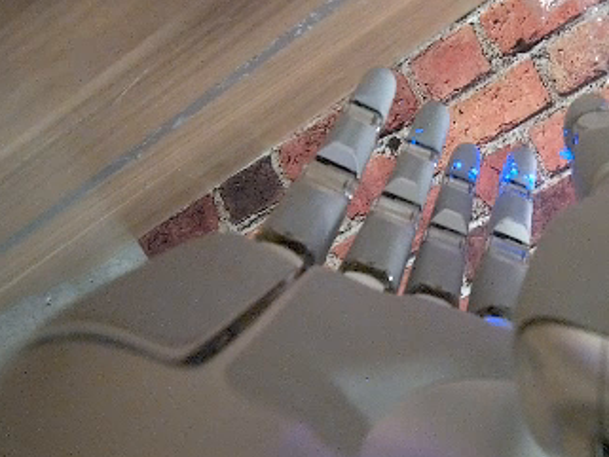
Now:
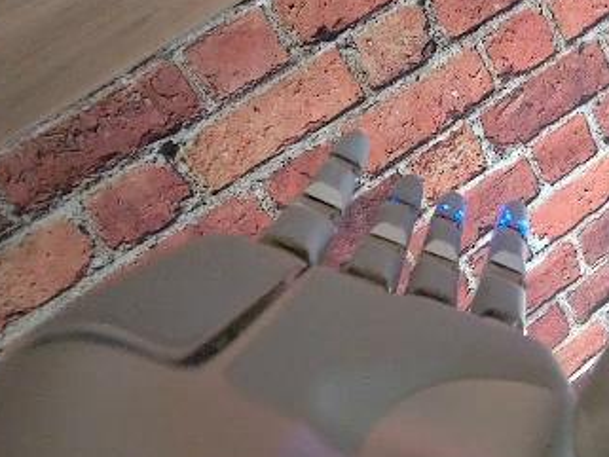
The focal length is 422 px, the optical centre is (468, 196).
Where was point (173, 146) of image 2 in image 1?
[397, 141]
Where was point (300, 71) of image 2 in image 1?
[499, 79]
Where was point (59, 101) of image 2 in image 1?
[326, 104]
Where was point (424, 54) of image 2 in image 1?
out of view
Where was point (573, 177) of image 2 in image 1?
out of view
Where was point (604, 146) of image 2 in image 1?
out of view
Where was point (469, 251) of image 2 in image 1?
out of view
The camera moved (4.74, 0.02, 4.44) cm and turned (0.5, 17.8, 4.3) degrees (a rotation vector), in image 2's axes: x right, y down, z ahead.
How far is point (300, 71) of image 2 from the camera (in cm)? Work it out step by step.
Match in image 1: (499, 79)
Lens distortion: small, but non-square pixels can throw off triangulation
Depth ≈ 44.5 cm
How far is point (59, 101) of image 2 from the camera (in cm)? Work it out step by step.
Match in image 1: (326, 104)
Lens distortion: small, but non-square pixels can throw off triangulation
Depth ≈ 37.3 cm
